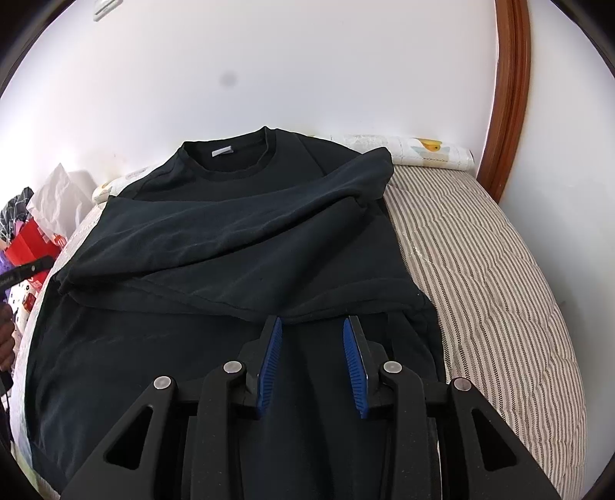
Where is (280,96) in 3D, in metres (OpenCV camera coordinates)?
(-0.050, -0.270, 0.321)

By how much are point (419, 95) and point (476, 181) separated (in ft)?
0.641

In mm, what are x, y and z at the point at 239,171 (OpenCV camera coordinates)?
(-111, -138, 336)

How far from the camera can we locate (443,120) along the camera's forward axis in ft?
1.091

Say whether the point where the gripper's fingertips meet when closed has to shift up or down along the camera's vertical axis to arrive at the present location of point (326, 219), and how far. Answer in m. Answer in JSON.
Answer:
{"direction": "up", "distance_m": 0.077}

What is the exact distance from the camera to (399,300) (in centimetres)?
19.0

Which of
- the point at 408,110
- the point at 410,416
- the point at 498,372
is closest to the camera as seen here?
the point at 410,416

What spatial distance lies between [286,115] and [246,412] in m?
0.410

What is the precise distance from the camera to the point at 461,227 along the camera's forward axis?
0.283m

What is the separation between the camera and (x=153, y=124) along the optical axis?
34.0 centimetres

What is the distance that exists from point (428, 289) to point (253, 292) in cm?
17.5

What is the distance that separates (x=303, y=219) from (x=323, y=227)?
0.025 meters

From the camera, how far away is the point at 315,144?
0.335m

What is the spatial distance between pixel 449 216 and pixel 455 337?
0.185m

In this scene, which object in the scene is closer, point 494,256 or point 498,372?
point 498,372

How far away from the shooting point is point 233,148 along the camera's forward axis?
0.342 metres

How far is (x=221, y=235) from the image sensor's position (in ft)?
0.805

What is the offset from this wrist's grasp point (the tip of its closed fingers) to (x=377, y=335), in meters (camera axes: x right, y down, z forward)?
(0.053, 0.026, 0.056)

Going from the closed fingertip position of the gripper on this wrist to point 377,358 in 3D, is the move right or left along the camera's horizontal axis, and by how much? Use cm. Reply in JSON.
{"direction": "right", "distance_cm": 2.5}

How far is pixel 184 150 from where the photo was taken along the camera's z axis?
337 millimetres

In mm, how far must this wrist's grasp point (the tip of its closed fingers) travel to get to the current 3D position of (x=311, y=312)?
66

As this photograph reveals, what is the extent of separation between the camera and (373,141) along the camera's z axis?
1.201ft

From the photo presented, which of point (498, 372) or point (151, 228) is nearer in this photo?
point (498, 372)

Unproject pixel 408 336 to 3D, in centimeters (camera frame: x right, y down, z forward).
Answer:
(7.8, 6.1, 17.5)

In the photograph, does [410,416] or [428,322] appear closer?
[410,416]

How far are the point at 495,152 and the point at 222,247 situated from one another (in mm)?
556

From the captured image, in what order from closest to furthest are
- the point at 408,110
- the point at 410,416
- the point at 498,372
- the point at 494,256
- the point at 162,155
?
the point at 410,416 < the point at 498,372 < the point at 494,256 < the point at 408,110 < the point at 162,155
